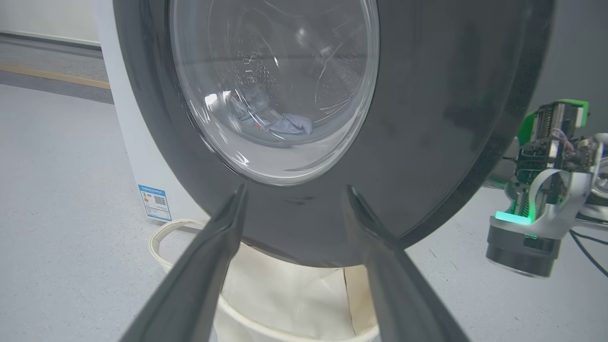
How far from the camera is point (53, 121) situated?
3.335 ft

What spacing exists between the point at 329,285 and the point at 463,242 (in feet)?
2.090

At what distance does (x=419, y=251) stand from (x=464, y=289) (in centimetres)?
16.3

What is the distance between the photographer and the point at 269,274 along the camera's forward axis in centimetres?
51.6

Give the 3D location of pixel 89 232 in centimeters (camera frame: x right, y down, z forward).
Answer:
(-58.9, 13.7, 61.8)

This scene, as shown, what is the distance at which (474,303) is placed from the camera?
0.659 m

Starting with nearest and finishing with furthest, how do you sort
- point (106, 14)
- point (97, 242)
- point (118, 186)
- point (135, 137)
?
1. point (106, 14)
2. point (135, 137)
3. point (97, 242)
4. point (118, 186)

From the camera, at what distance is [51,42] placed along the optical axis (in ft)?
4.357

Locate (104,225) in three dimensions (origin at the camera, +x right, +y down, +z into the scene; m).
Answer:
(-0.568, 0.123, 0.645)

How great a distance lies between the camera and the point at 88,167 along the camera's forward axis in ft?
2.688

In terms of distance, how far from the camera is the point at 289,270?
54.7 cm

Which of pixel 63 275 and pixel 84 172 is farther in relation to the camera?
pixel 84 172

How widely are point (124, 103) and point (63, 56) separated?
150.5cm

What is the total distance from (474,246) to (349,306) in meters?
0.665

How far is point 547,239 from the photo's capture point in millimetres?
153

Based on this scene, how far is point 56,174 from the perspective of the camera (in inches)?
30.00

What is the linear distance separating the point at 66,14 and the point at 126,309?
5.831 ft

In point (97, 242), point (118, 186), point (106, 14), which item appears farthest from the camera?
point (118, 186)

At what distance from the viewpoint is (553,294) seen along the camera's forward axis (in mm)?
719

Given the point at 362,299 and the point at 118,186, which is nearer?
the point at 362,299

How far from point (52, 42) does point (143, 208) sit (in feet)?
5.086

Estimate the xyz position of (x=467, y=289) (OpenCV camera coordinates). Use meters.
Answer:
(0.505, 0.328, 0.694)

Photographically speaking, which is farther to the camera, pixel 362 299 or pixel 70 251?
pixel 70 251
